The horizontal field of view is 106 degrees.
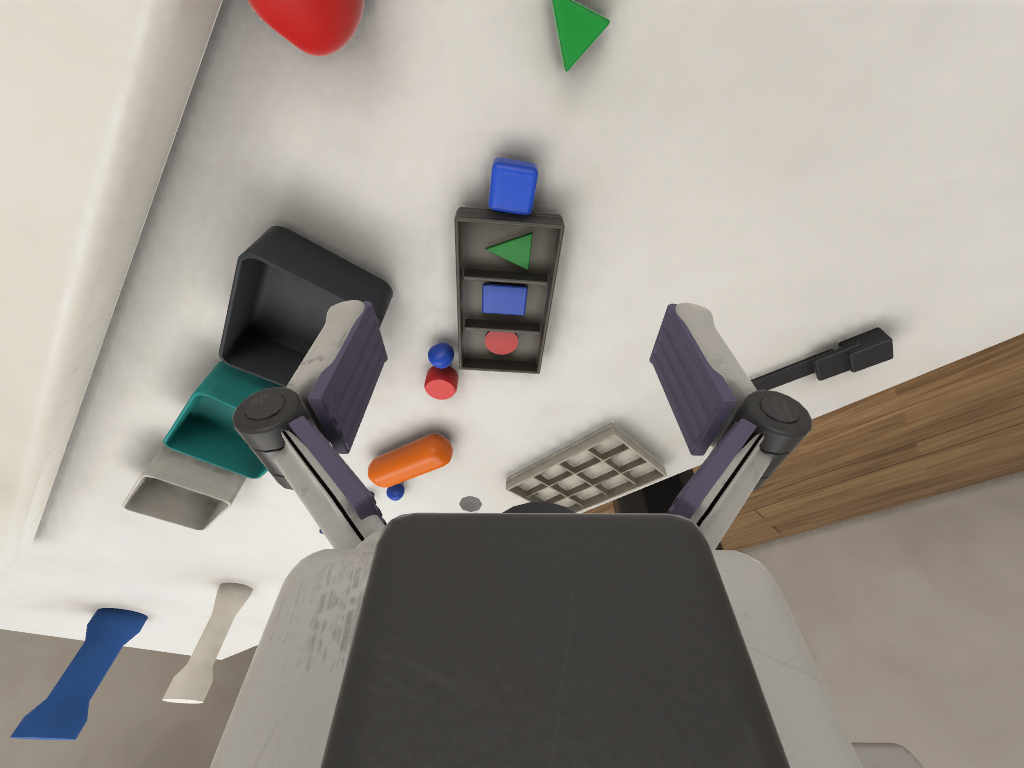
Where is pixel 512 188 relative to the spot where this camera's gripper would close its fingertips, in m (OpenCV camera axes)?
(-0.002, -0.099, 0.097)

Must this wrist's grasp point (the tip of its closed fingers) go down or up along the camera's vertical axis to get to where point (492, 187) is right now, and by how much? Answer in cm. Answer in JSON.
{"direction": "up", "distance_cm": 10.0}

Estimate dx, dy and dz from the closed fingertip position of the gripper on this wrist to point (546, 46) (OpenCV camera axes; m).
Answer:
(0.015, -0.155, 0.063)

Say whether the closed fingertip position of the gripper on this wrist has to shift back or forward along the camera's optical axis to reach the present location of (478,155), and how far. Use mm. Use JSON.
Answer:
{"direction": "forward", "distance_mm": 98}

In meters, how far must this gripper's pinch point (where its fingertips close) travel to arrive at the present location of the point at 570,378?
0.237

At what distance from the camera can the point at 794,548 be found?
7.713 ft

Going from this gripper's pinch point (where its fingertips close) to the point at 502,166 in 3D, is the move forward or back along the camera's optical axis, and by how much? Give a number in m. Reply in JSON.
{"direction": "forward", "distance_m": 0.089}

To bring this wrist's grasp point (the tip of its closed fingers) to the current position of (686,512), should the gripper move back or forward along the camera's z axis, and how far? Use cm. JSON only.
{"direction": "back", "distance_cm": 5.7}

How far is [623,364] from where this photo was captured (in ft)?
1.157

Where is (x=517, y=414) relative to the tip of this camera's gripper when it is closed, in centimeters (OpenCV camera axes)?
(0.3, 5.1, 26.7)

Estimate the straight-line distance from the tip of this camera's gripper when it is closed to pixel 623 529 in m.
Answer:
0.105

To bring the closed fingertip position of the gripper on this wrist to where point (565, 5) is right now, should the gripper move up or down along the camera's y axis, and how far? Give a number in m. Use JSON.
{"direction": "up", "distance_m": 0.154}

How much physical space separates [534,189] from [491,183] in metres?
0.026

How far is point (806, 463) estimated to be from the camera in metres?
1.839

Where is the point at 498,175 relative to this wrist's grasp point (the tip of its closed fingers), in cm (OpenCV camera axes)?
(-1.1, -10.4, 9.2)

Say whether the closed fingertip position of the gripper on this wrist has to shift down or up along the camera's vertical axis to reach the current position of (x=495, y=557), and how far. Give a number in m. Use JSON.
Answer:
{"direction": "down", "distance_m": 0.034}

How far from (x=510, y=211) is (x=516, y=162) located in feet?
0.088

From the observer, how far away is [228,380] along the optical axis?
0.335 meters

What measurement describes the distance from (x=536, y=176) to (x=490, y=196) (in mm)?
30

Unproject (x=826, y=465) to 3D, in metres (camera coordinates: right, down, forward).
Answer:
(1.509, 0.391, 1.850)
